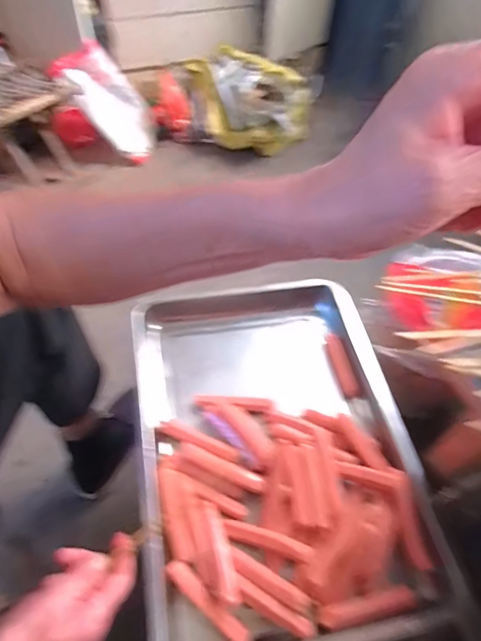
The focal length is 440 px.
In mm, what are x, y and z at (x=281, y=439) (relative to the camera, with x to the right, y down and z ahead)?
(55, 162, 591)

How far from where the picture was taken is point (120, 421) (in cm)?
81.3

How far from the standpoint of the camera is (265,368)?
0.68 m

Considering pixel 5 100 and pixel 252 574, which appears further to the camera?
pixel 5 100

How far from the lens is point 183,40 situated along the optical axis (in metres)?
1.41

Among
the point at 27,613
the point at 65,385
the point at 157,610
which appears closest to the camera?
the point at 27,613

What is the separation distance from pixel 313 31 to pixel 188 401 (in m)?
1.42

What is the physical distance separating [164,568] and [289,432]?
22.7 centimetres

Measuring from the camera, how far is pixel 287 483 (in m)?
0.55

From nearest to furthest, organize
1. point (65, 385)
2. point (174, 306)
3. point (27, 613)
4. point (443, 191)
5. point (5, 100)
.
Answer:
point (443, 191) → point (27, 613) → point (65, 385) → point (174, 306) → point (5, 100)

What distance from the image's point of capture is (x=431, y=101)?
0.18 meters

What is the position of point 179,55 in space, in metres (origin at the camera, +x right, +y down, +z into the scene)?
(-0.196, -0.849, 1.476)

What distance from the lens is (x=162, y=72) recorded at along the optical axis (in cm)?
146.7

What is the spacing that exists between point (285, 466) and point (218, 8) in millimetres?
1405

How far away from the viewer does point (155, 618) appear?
0.43 meters

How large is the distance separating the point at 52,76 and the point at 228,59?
0.53 meters

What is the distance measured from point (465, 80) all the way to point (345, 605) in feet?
1.61

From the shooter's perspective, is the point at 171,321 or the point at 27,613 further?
the point at 171,321

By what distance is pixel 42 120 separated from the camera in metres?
1.19

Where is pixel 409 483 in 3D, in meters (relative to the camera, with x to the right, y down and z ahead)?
(0.208, 0.201, 0.536)

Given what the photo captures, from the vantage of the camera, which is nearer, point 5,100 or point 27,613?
point 27,613

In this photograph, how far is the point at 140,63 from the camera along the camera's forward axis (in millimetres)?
1419

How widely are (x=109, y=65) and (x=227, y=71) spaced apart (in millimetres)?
349
